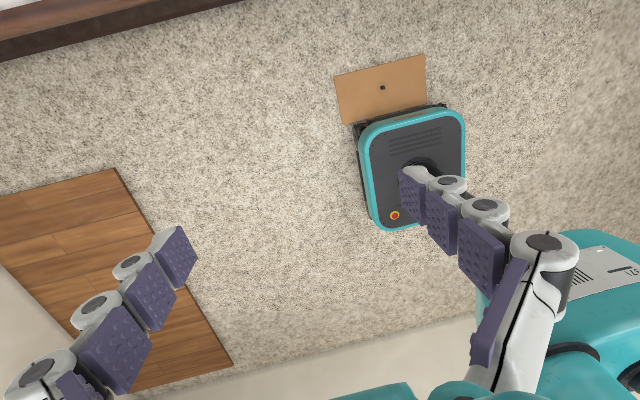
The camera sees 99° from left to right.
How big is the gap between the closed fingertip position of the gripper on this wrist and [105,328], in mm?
89

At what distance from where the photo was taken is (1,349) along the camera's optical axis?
138.0 centimetres

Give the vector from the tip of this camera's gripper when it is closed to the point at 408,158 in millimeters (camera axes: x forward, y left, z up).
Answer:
(1098, -415, 196)

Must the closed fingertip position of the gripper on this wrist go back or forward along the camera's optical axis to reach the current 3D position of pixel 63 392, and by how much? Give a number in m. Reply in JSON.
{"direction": "back", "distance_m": 0.080}

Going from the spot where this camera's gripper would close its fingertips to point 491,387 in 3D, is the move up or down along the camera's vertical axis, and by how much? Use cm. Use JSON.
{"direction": "down", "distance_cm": 3.0}

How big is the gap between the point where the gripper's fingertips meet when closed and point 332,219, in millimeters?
1476

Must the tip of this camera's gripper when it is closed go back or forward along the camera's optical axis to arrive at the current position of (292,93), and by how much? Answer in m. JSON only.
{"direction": "forward", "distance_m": 1.145}

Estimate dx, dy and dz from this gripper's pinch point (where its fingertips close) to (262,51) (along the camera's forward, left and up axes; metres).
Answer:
(1.056, 0.239, 0.659)

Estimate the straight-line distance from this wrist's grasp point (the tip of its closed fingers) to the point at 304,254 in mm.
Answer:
1592

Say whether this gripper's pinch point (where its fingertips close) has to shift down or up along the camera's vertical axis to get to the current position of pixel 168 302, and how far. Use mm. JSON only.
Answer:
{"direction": "down", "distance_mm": 36}

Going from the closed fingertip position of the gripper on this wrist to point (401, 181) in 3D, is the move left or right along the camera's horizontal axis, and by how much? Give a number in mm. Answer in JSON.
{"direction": "right", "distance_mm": 56}

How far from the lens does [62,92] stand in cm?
118.4

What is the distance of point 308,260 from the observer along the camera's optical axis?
1.727 meters

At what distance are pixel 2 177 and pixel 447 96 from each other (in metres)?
2.191

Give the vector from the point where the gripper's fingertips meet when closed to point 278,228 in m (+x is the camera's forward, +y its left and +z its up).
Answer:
(1.453, 0.228, -0.158)

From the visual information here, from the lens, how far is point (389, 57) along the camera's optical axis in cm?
127.5

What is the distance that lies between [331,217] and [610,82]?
5.397ft

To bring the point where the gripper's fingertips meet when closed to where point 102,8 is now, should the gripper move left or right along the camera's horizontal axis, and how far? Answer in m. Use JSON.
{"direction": "left", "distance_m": 0.300}

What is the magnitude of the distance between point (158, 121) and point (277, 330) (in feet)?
5.035

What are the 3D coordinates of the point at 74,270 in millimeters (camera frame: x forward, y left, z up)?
(1536, 1373, -394)
